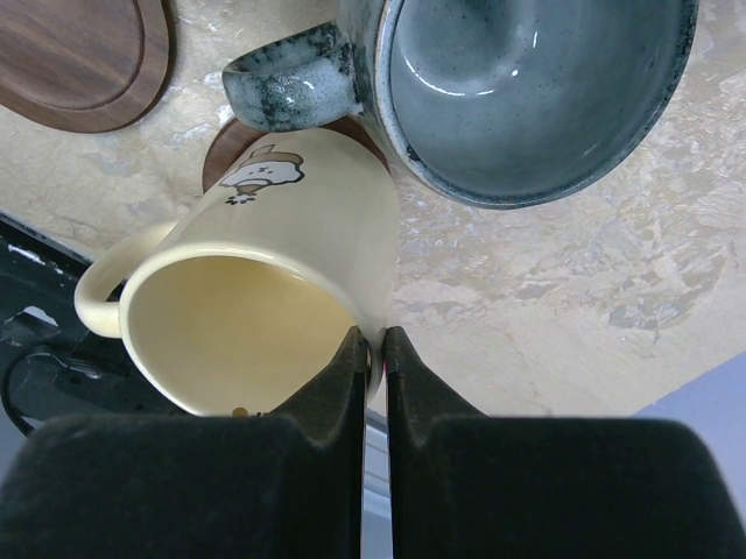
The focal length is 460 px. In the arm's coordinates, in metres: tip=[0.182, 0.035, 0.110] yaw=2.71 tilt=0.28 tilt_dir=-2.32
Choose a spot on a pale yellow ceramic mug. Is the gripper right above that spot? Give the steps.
Pale yellow ceramic mug: pixel (245, 294)
Going straight down, the gripper lands at: (360, 198)
Offset right in the picture ≈ -0.050 m
Offset up in the picture ≈ -0.009 m
Picture right, in the arm's axes = (cos(yaw), sin(yaw)) = (cos(2.71), sin(2.71)) = (-0.908, 0.418)
Picture up, in the arm's axes = (-sin(yaw), cos(yaw)) = (-0.418, -0.908)
Move = offset right * picture right + offset up * picture up = -0.050 * (-0.908, 0.418) + (-0.009) * (-0.418, -0.908) = (0.049, -0.013) m
New position = tip + move = (0.182, 0.035) + (0.049, -0.013) = (0.231, 0.022) m
Distance to move = sqrt(0.049^2 + (-0.013)^2) = 0.051 m
Lined up (within 0.02 m)? 0.051 >= 0.02, so no
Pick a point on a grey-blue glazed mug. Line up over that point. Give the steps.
Grey-blue glazed mug: pixel (508, 104)
Going straight down, the gripper lands at: (360, 198)
Offset right in the picture ≈ 0.061 m
Offset up in the picture ≈ 0.051 m
Picture right, in the arm's axes = (cos(yaw), sin(yaw)) = (cos(2.71), sin(2.71)) = (-0.908, 0.418)
Picture up, in the arm's axes = (-sin(yaw), cos(yaw)) = (-0.418, -0.908)
Move = offset right * picture right + offset up * picture up = 0.061 * (-0.908, 0.418) + 0.051 * (-0.418, -0.908) = (-0.077, -0.021) m
New position = tip + move = (0.182, 0.035) + (-0.077, -0.021) = (0.105, 0.014) m
Distance to move = sqrt((-0.077)^2 + (-0.021)^2) = 0.080 m
Lined up to begin with (within 0.02 m)? 0.080 >= 0.02, so no
